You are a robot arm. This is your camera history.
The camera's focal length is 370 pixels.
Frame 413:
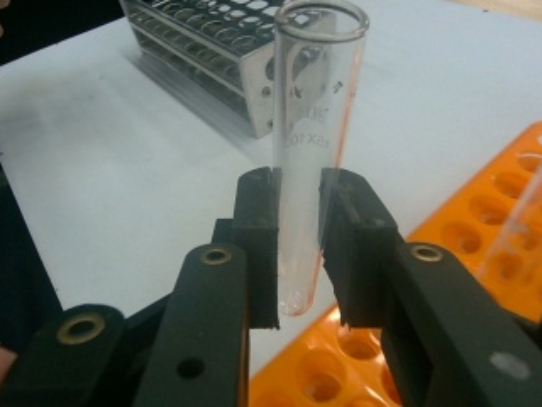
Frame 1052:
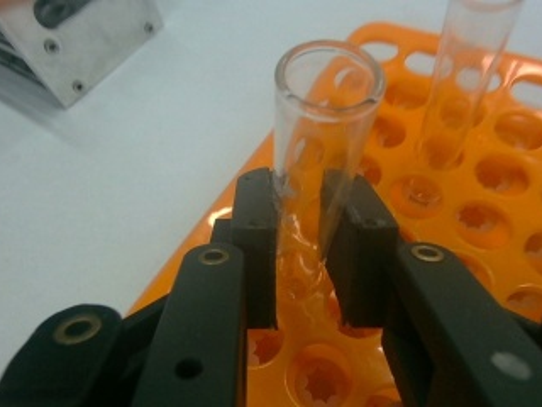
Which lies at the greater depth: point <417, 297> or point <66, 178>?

point <66, 178>

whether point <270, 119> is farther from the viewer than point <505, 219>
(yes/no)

yes

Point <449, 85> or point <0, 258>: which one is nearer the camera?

point <449, 85>

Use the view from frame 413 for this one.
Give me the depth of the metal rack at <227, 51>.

around 27.1cm

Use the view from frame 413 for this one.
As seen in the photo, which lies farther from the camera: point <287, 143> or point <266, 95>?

point <266, 95>

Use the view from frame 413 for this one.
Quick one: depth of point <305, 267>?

around 9.8cm

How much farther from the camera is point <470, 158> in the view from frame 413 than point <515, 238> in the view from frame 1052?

14.9cm

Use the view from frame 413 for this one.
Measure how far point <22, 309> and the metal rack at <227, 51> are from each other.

around 28.2cm

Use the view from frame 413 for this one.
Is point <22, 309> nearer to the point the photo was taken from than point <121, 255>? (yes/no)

no

